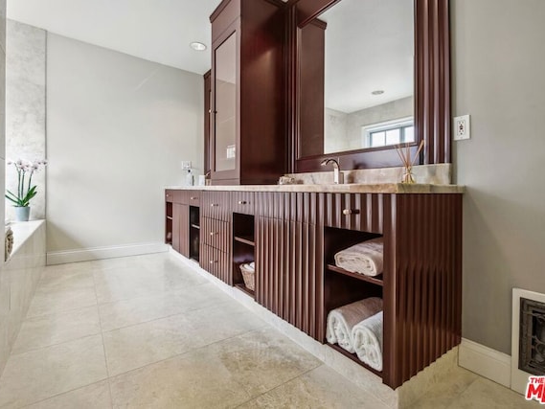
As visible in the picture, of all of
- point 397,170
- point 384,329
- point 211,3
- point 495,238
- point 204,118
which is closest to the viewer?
point 384,329

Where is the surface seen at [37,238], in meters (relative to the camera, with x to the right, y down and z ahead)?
(-2.06, 0.29, 2.35)

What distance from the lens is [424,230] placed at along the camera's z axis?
1116 millimetres

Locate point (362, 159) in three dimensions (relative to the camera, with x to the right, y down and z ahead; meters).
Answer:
(0.55, -0.28, 1.70)

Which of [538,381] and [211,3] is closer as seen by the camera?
[538,381]

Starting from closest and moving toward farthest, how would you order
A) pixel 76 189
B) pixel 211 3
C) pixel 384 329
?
1. pixel 384 329
2. pixel 211 3
3. pixel 76 189

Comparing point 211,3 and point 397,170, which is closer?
point 397,170

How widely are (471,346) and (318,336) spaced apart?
0.71m

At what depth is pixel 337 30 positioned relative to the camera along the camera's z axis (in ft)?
6.32

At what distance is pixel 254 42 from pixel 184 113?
74.6 inches

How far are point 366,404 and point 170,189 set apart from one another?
2912mm

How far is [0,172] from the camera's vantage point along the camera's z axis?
1210mm

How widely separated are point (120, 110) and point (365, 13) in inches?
113

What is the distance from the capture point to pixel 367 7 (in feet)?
5.65

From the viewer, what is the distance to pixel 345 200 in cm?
116

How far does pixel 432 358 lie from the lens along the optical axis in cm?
118

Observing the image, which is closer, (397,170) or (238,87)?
(397,170)

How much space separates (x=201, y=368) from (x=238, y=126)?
1651mm

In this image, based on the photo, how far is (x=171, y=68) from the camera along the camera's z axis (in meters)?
3.61

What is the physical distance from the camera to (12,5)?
96.0 inches

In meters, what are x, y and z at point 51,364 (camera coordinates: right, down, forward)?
(-1.05, 0.76, 1.27)

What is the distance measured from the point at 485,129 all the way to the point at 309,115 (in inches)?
45.4

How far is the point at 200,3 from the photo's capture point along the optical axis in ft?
7.83
